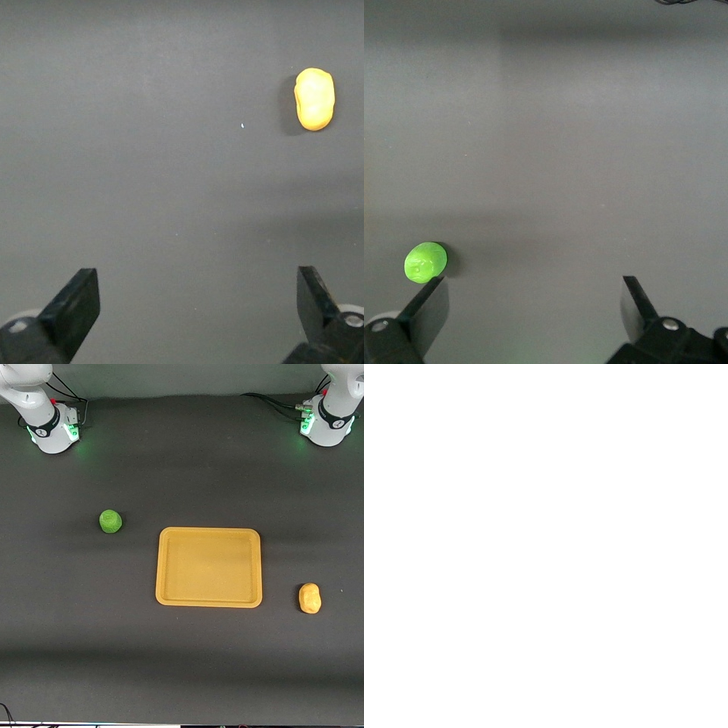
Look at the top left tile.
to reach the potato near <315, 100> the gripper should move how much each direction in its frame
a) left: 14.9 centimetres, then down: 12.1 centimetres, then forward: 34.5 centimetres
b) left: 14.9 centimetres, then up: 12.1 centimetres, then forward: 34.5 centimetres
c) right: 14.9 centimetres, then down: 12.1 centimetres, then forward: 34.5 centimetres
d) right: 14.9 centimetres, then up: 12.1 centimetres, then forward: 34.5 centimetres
d
